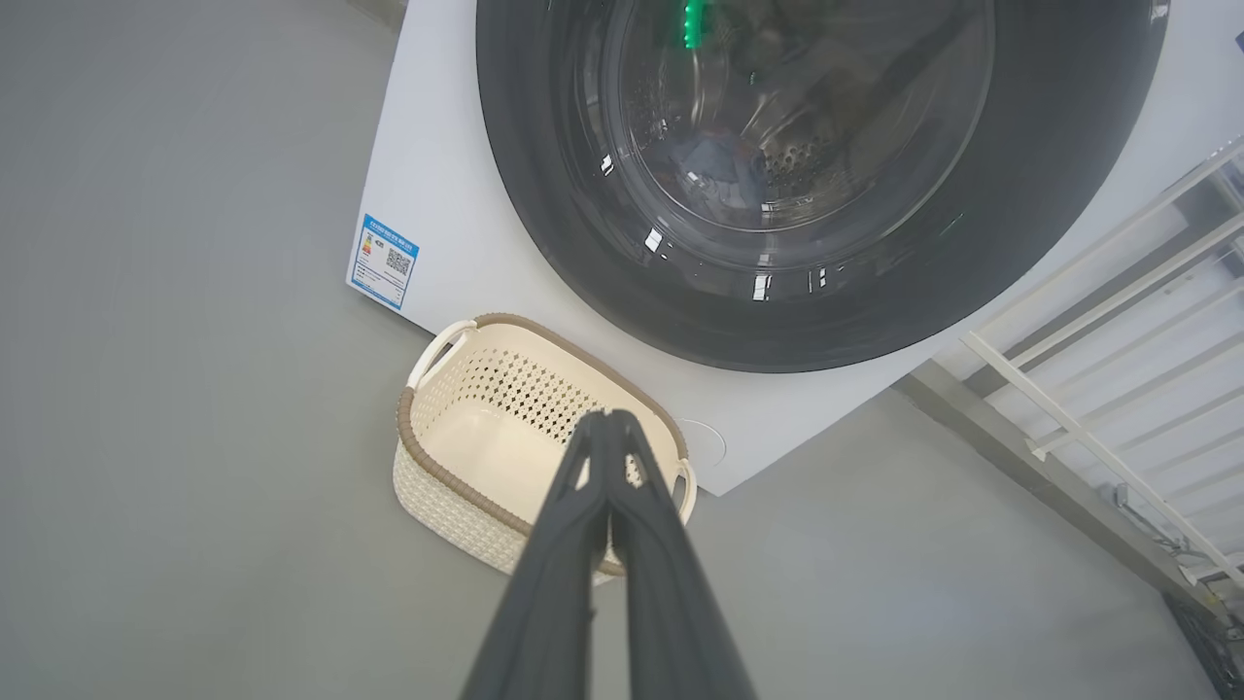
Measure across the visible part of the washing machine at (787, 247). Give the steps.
Actual span: about 70.1 cm
Opposite edges: (351, 247), (1084, 247)
Span in pixels = 1084 - 351 = 733 px
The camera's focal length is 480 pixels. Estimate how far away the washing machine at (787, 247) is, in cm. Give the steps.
Distance from the camera = focal length * actual span / span in pixels = 480 * 70.1 / 733 = 45.9 cm
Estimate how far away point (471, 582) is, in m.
0.448
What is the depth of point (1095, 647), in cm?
103.4
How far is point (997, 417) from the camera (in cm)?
150.8
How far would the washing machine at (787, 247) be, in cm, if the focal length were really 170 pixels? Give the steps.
Distance from the camera = focal length * actual span / span in pixels = 170 * 70.1 / 733 = 16.3 cm
